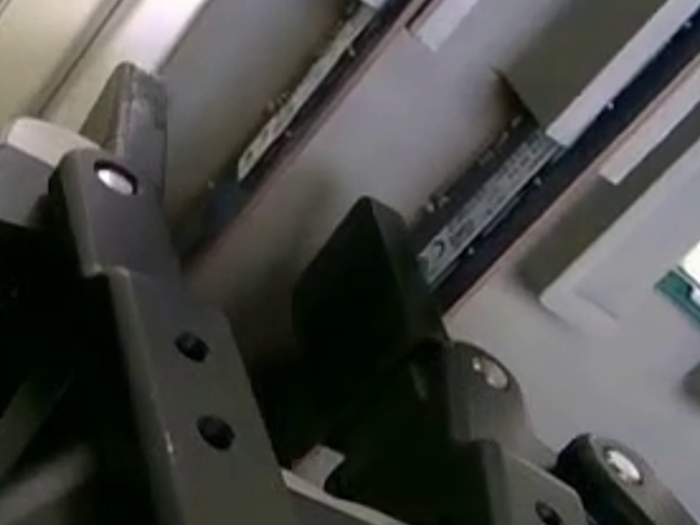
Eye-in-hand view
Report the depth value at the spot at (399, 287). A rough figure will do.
14cm.
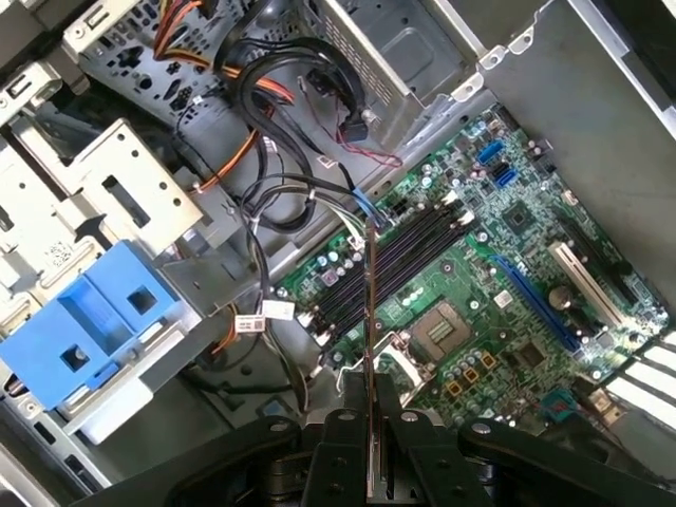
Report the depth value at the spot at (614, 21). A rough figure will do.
19cm.
